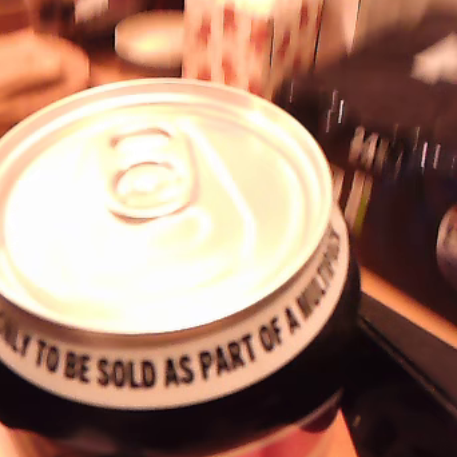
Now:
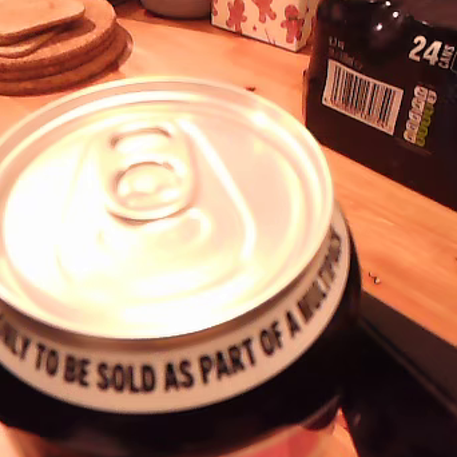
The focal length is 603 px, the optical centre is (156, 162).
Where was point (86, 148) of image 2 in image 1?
moved
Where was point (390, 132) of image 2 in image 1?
hidden
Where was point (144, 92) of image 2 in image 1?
moved
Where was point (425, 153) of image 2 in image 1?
[361, 234]
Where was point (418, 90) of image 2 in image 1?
[358, 174]
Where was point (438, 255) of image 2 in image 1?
hidden
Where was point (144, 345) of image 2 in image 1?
moved
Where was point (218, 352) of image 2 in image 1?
moved
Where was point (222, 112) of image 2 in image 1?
moved
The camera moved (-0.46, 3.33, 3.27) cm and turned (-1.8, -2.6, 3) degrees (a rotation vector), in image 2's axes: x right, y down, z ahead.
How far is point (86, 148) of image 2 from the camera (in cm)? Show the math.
Match in image 1: it moved, so can't triangulate
Estimated depth: about 9.6 cm
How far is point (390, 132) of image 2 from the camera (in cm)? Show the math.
Match in image 1: hidden, so can't triangulate
Estimated depth: about 41.3 cm
